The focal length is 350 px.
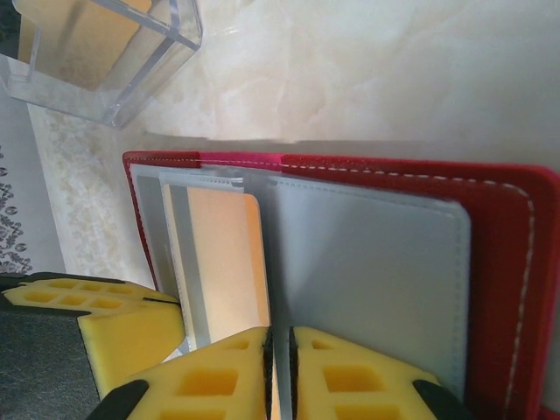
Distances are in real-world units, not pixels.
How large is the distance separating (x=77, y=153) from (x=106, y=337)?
218mm

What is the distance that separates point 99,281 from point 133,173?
0.051 meters

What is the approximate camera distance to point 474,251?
60 mm

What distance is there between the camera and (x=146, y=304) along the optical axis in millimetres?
137

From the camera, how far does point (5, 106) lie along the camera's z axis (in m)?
0.498

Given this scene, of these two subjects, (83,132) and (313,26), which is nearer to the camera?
(313,26)

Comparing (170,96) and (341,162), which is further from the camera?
(170,96)

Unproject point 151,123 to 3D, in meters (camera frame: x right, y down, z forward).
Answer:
(-0.058, -0.041, 0.156)

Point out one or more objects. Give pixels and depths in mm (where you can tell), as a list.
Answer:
- orange card (223, 263): 111 mm
- clear plastic box (106, 52)

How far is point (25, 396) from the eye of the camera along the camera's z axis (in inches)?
4.41

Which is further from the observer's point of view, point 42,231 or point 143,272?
point 42,231

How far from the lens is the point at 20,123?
0.512 metres

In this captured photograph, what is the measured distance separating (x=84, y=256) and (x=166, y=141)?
27.4cm

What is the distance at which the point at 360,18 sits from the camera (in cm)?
6.9

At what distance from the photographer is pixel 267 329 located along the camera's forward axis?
0.087 meters

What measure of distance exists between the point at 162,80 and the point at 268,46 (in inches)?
2.65

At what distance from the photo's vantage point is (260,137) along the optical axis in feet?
0.328

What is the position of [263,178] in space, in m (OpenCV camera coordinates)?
(-0.004, -0.010, 0.095)
